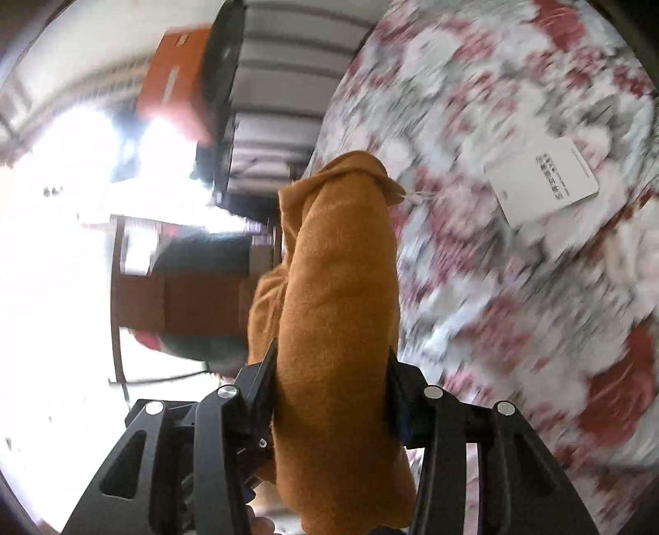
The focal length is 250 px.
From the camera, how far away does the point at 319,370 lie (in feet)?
0.276

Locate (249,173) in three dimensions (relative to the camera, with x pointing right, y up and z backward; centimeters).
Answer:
(-39.6, 51.7, -112.0)

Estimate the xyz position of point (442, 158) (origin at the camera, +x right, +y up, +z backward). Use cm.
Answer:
(11.7, 12.3, -21.8)

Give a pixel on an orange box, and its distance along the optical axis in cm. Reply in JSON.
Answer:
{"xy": [173, 90], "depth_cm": 30.7}

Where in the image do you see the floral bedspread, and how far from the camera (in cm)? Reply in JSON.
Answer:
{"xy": [514, 288], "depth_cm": 15.1}

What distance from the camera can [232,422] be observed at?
0.215 feet

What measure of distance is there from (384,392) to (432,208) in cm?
21.6

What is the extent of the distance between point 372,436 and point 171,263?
2.635 ft

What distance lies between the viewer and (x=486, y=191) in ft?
0.571

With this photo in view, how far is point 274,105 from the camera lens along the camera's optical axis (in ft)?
2.690

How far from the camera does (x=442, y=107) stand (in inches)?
7.84

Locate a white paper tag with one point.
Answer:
(543, 181)

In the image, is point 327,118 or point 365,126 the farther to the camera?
point 327,118

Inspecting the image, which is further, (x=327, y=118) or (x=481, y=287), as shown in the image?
(x=327, y=118)

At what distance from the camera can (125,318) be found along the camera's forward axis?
0.581 metres

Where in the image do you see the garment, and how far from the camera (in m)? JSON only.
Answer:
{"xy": [341, 296], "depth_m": 0.097}

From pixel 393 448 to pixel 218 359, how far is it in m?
0.846

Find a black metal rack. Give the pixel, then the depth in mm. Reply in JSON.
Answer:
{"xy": [222, 82], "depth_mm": 481}

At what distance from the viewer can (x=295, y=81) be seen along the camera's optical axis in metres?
0.713

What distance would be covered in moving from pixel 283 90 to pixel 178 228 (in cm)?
64.7

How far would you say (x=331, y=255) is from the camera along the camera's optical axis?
0.106 meters

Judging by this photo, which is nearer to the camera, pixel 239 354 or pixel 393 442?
pixel 393 442
